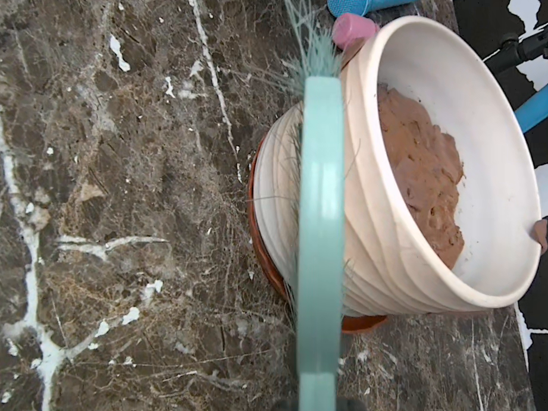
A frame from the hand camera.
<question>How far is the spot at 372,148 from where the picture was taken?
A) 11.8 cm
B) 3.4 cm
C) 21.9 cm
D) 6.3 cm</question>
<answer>C) 21.9 cm</answer>
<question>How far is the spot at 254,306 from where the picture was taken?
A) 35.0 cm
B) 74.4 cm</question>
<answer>A) 35.0 cm</answer>
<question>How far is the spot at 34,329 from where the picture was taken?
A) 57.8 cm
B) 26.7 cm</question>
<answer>B) 26.7 cm</answer>
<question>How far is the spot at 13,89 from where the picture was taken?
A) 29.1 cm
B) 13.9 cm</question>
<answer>A) 29.1 cm</answer>
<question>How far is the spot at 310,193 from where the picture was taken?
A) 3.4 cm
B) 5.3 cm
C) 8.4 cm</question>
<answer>C) 8.4 cm</answer>
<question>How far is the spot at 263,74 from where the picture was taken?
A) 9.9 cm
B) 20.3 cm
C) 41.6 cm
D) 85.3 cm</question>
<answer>C) 41.6 cm</answer>
